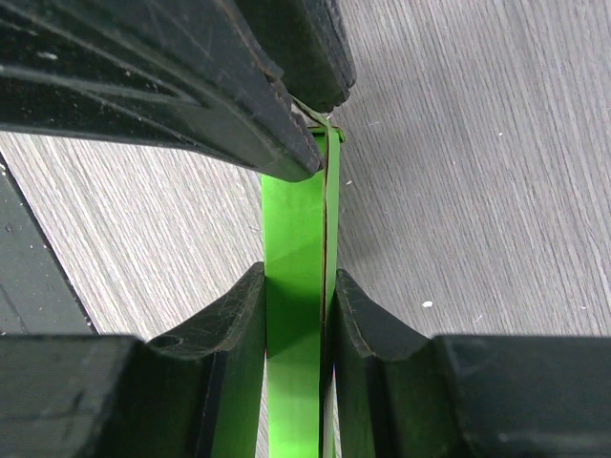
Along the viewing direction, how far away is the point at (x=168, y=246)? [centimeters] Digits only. 21.0
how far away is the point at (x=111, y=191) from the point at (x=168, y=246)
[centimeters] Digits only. 4.3
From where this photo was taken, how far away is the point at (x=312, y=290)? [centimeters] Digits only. 12.1
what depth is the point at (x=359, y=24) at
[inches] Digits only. 7.0
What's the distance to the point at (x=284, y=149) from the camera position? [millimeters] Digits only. 79
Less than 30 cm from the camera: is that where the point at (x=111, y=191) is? Yep
